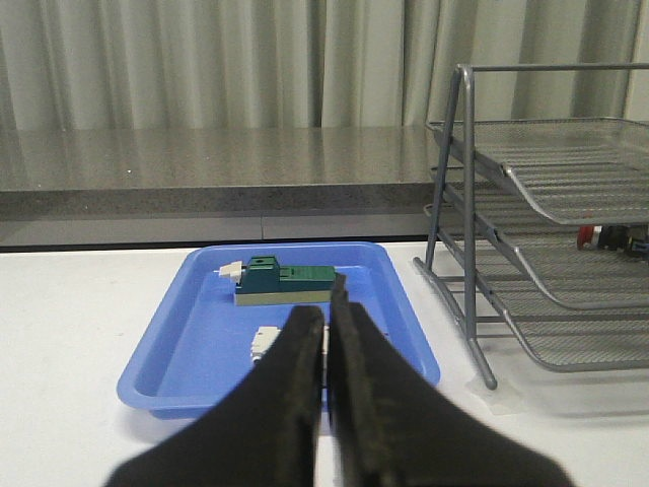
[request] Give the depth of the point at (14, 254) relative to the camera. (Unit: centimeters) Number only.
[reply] 75.2
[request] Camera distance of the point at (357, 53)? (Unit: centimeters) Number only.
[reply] 125.6
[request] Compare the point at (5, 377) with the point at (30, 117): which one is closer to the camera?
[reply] point at (5, 377)
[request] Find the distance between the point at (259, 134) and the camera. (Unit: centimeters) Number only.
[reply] 119.0
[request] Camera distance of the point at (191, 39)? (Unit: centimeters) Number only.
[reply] 119.7
